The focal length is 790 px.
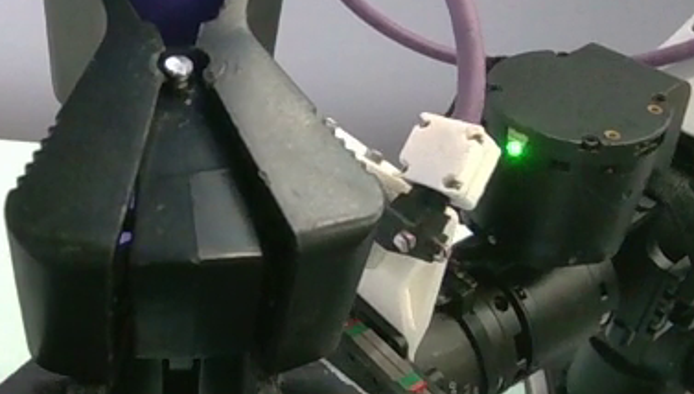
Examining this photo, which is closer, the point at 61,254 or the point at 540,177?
the point at 61,254

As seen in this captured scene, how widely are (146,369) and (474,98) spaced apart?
0.143m

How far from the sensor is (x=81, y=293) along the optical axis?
7.7 cm

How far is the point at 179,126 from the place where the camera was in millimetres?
90

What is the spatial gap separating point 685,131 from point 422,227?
7.30 inches

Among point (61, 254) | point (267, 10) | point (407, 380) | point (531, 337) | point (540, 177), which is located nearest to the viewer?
point (61, 254)

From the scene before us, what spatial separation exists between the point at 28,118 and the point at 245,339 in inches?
30.43

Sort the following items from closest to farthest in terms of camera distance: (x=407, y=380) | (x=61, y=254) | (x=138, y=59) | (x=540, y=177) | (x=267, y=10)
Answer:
(x=61, y=254) < (x=138, y=59) < (x=267, y=10) < (x=407, y=380) < (x=540, y=177)

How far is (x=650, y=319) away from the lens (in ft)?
1.145

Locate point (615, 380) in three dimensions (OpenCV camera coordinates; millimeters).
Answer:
(151, 106, 492)

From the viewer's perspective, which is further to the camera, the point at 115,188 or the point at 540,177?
the point at 540,177

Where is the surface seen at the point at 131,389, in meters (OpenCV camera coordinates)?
(-0.029, 0.026, 0.103)

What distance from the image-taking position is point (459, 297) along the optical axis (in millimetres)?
281

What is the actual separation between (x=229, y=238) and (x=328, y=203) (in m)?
0.011

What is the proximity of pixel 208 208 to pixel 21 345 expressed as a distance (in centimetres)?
51.0

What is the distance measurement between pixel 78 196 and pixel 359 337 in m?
0.170

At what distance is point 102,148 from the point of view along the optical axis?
0.082 m

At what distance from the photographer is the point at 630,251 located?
33.7cm

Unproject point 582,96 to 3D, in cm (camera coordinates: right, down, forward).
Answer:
(7.3, -3.2, 27.1)

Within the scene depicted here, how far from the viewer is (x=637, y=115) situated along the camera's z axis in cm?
26.5

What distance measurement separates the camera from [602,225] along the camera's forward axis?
0.274 m

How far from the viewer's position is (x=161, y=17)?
0.117m

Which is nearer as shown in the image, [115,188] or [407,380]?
[115,188]
